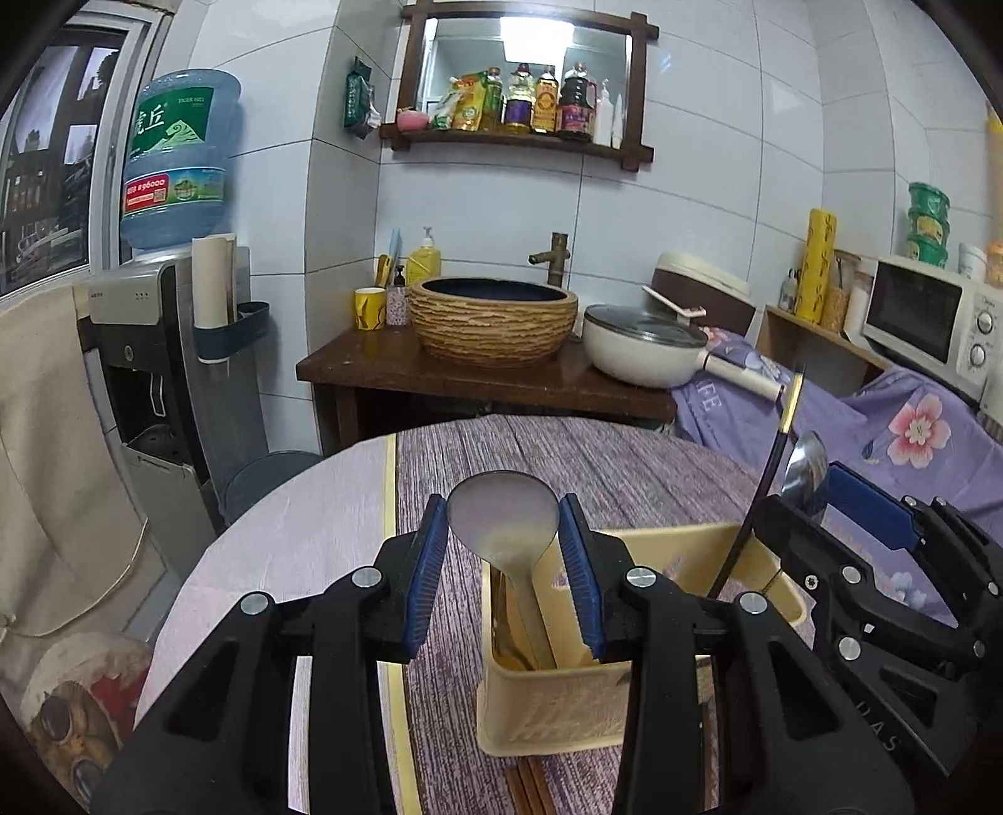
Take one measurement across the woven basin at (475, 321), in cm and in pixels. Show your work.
Physical span ~ 32.9 cm
Edges: (412, 317), (570, 328)
Span in pixels = sqrt((570 - 412)**2 + (328 - 317)**2) = 158 px
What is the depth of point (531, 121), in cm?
81.5
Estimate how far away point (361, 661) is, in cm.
5.4
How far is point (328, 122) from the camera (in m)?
0.608
